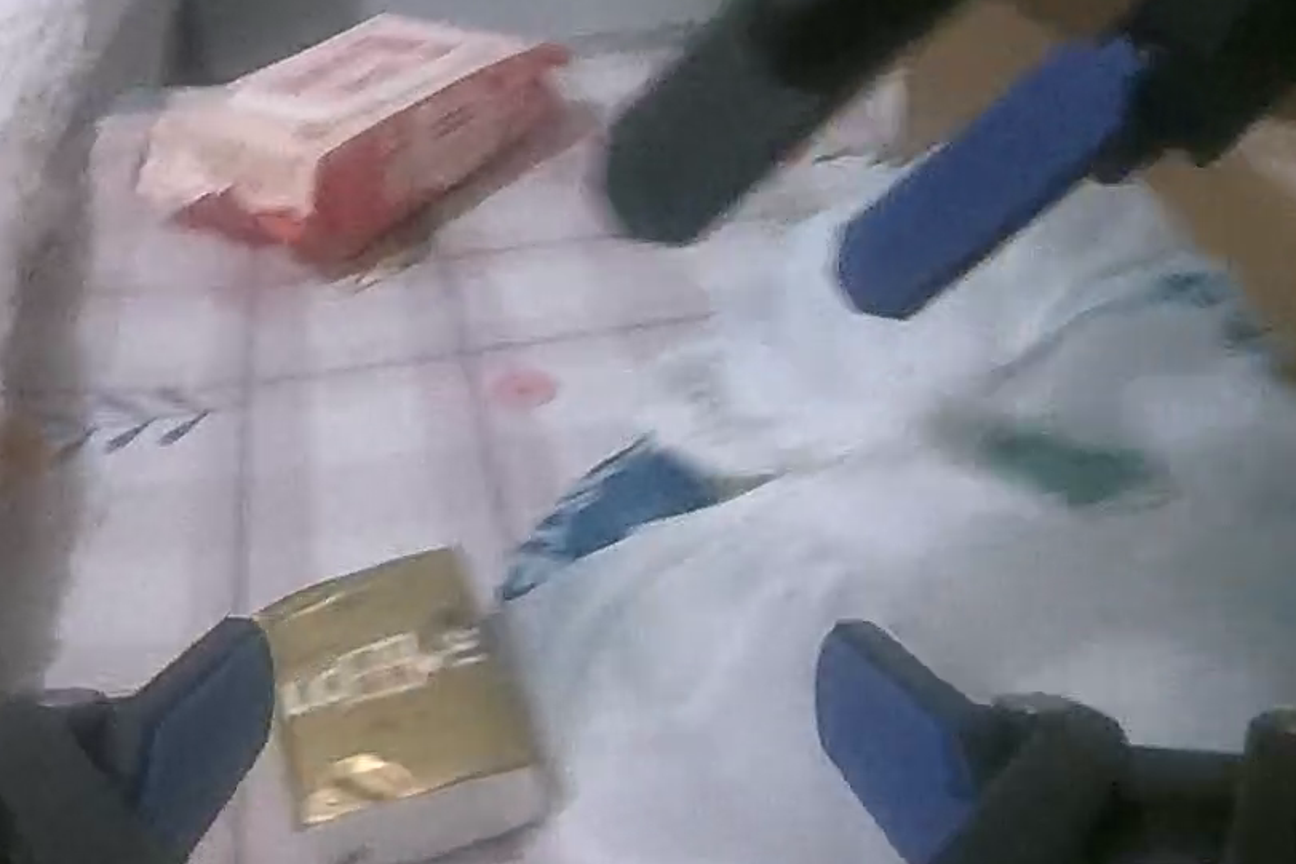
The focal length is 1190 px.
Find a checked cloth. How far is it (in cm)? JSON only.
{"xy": [357, 377], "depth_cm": 42.6}
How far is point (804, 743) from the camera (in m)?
0.200
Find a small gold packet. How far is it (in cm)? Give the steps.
Pixel: (397, 713)
Opposite edges: (280, 755), (514, 683)
Apparent size = √((514 − 280)² + (755 − 683)²) = 245 px
Physical size ≈ 5.6 cm
Depth = focal length × physical size ÷ apparent size = 1190 × 5.6 ÷ 245 = 27.2 cm
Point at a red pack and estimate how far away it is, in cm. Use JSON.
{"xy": [373, 122], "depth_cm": 49.3}
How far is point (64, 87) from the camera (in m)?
0.616
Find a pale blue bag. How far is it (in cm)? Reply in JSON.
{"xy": [980, 553], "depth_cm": 18.9}
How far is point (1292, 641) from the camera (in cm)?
16.9
